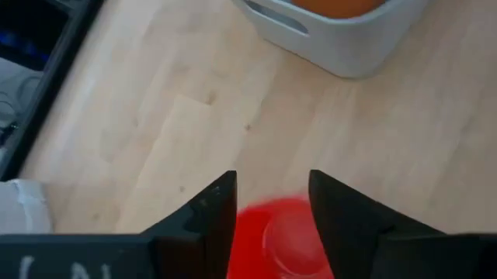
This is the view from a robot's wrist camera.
In the photo, the pale grey basket located at (347,45) is found to the right of the gripper.
Counting only the direction the gripper points, the pale grey basket located at (347,45) is ahead of the jaw tips by 2.1in.
In the wrist camera image, pointing straight at the pale grey basket located at (347,45) requires the gripper to move up.
